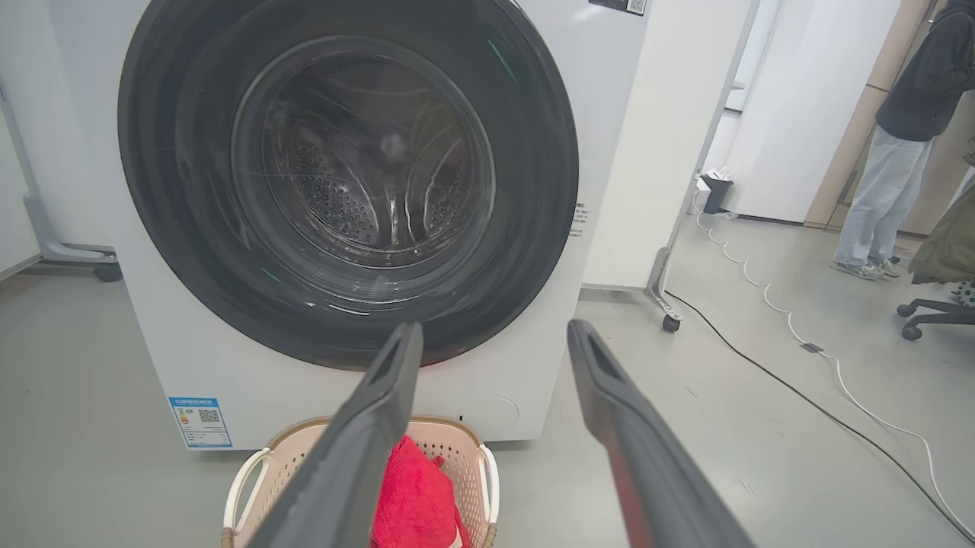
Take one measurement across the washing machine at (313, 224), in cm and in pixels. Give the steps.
True size ≈ 56.0 cm
Endpoints: (104, 224), (594, 224)
Size in pixels = 594 − 104 = 490 px
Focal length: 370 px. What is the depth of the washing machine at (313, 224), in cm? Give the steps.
Depth = focal length × true size ÷ size in pixels = 370 × 56.0 ÷ 490 = 42.3 cm
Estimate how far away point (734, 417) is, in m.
0.921
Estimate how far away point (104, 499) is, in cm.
43.4
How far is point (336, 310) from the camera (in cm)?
44.1
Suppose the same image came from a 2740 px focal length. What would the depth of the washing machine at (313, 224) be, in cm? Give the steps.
Depth = focal length × true size ÷ size in pixels = 2740 × 56.0 ÷ 490 = 313.1 cm
